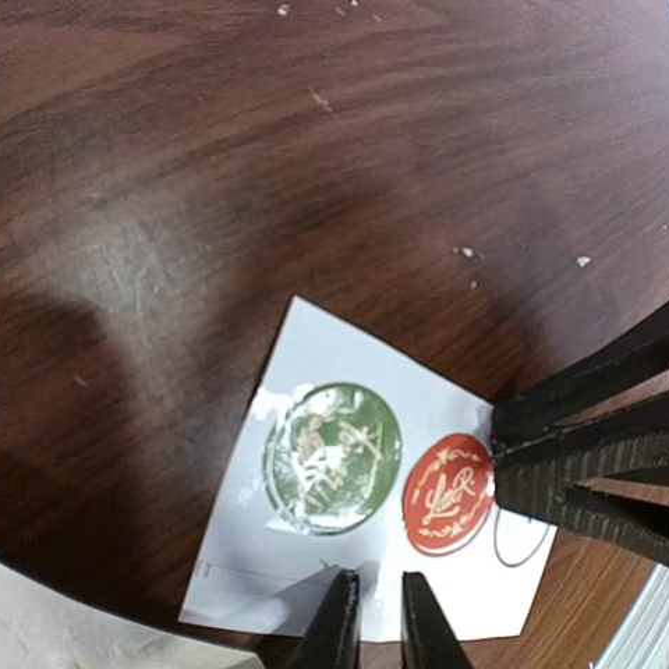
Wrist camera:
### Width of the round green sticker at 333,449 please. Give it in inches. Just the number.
1.3

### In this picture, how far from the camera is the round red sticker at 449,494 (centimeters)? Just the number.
11.4

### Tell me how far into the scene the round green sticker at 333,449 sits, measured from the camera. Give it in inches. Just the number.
3.7

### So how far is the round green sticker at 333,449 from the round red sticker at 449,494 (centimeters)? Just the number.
3.7

